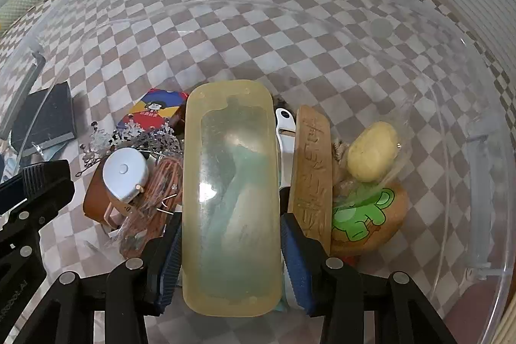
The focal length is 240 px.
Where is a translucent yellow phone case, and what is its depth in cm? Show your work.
Position in the image: (230, 186)
Endpoints: (182, 199), (279, 197)
Apparent size = √((279 − 182)² + (199 − 197)²) = 97 px
Real size ≈ 4.4 cm
Distance from the camera = focal length × real size / apparent size = 240 × 4.4 / 97 = 10.9 cm
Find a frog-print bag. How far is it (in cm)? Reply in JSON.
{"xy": [365, 216], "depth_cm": 17.6}
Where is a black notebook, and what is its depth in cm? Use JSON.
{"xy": [45, 117], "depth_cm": 29.1}
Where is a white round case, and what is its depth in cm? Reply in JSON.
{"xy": [126, 172], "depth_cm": 22.8}
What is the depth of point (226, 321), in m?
0.220
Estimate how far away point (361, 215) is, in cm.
18.1
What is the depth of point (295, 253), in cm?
8.6
